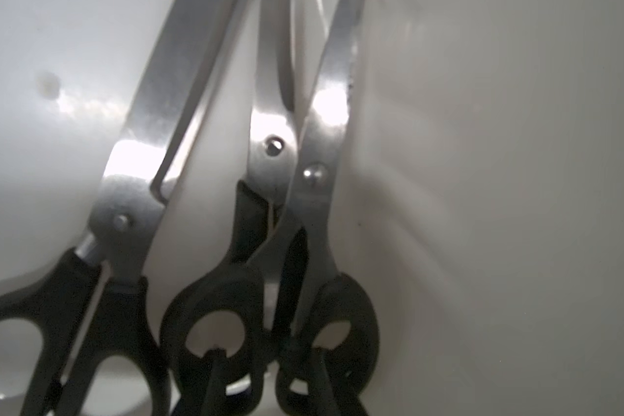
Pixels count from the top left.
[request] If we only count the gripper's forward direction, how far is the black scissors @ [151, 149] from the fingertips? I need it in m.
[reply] The black scissors @ [151, 149] is 0.017 metres ahead.
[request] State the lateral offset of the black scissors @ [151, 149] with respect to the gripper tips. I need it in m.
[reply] For the black scissors @ [151, 149]: 0.030 metres left.
